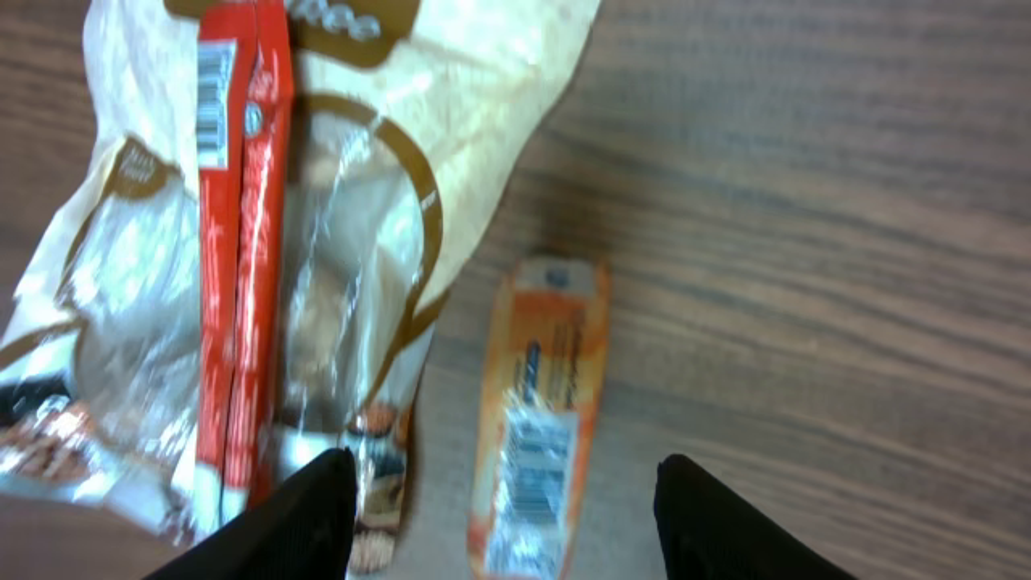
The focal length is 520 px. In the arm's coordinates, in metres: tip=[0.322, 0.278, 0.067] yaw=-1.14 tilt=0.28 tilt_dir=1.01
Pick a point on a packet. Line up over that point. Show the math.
Packet: pixel (550, 323)
Where the gripper would land: (525, 429)
Error right in the picture ≈ 0.005 m
Error up in the picture ≈ 0.024 m
Picture right, in the arm's axes = (cos(yaw), sin(yaw)) = (cos(-1.14), sin(-1.14)) = (0.418, -0.909)
Picture up, in the arm's axes = (-sin(yaw), cos(yaw)) = (0.909, 0.418)
Move = error right · picture right + error up · picture up = 0.005 · (0.418, -0.909) + 0.024 · (0.909, 0.418) = (0.024, 0.005) m
Goal = tip + move = (0.322, 0.278) + (0.024, 0.005) = (0.346, 0.283) m
Distance to move = √(0.024² + 0.005²) = 0.025 m
Lined up before the move (within 0.02 m)? 0.025 ≥ 0.02, so no
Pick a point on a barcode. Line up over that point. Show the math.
Barcode: pixel (216, 53)
Where the gripper would land: (525, 429)
Error right in the picture ≈ -0.083 m
Error up in the picture ≈ 0.085 m
Picture right, in the arm's axes = (cos(yaw), sin(yaw)) = (cos(-1.14), sin(-1.14)) = (0.418, -0.909)
Picture up, in the arm's axes = (-sin(yaw), cos(yaw)) = (0.909, 0.418)
Move = error right · picture right + error up · picture up = -0.083 · (0.418, -0.909) + 0.085 · (0.909, 0.418) = (0.043, 0.111) m
Goal = tip + move = (0.322, 0.278) + (0.043, 0.111) = (0.365, 0.389) m
Distance to move = √(0.043² + 0.111²) = 0.119 m
Lined up before the move (within 0.02 m)? 0.119 ≥ 0.02, so no
